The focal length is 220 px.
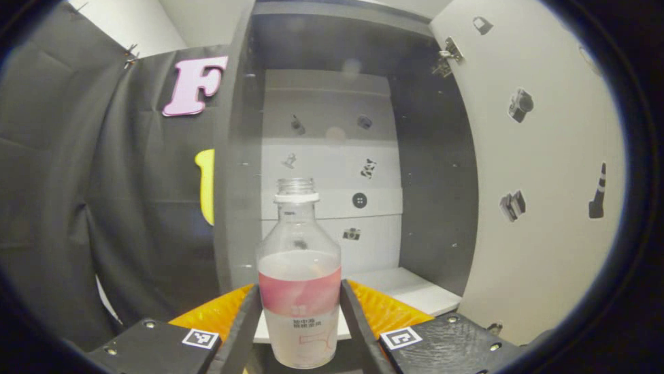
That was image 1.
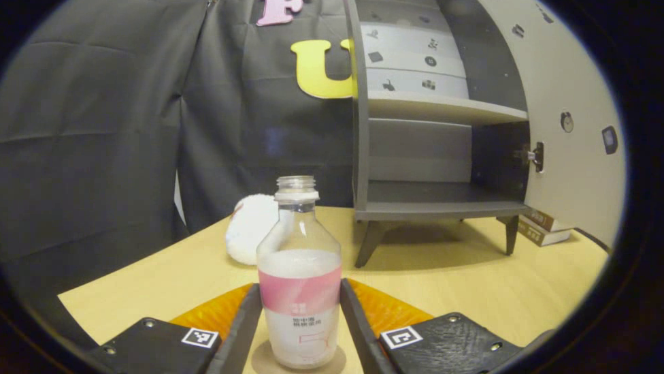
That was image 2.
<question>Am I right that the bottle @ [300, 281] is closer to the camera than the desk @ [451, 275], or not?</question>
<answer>Yep.</answer>
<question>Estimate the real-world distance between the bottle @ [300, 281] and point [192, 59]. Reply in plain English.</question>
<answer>Looks like 122 cm.</answer>
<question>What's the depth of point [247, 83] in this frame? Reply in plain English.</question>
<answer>Around 78 cm.</answer>
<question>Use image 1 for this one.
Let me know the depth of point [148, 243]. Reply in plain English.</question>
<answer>Roughly 56 cm from the viewpoint.</answer>
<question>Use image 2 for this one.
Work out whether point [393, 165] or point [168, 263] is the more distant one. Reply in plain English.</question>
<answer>Point [393, 165] lies farther out.</answer>
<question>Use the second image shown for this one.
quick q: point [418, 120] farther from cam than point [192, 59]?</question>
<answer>Nope.</answer>
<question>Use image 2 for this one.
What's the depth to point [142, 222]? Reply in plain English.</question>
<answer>62 cm from the camera.</answer>
